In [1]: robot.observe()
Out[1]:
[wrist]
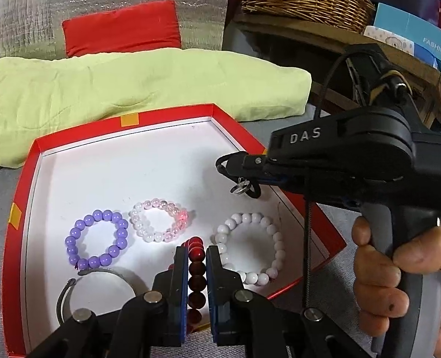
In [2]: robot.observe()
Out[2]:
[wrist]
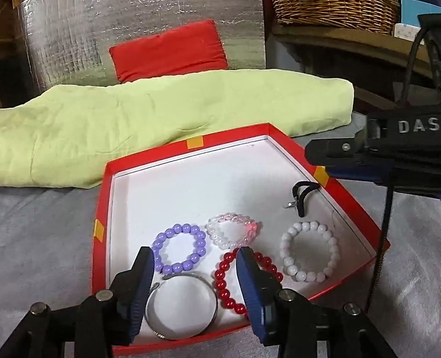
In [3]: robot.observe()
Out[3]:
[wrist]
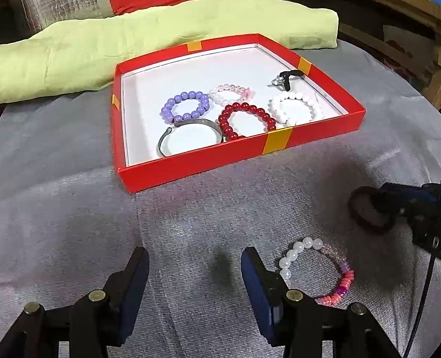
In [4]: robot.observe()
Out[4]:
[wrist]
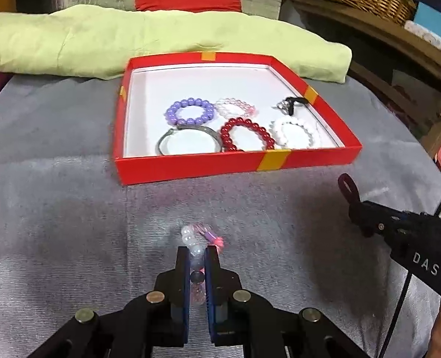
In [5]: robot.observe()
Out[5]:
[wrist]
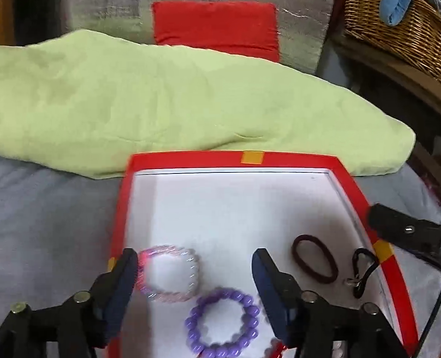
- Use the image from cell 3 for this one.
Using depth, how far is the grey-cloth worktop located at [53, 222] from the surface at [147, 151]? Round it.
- 12 centimetres.
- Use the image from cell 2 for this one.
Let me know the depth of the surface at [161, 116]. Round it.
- 34 centimetres.
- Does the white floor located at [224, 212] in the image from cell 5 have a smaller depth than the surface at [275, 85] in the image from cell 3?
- Yep.
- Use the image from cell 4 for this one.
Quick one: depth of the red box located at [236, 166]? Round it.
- 20 centimetres.
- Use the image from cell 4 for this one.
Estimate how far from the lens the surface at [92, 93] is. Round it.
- 30 centimetres.
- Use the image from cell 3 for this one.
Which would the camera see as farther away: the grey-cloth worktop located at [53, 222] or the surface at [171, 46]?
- The surface at [171, 46].
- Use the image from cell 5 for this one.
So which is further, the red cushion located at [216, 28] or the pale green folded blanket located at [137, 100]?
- The red cushion.
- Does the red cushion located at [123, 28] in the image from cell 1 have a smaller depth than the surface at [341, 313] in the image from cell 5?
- Nope.
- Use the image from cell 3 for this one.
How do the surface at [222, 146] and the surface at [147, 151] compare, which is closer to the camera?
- The surface at [222, 146].
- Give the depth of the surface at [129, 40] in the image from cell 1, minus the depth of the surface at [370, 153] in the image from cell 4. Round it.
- 33 centimetres.
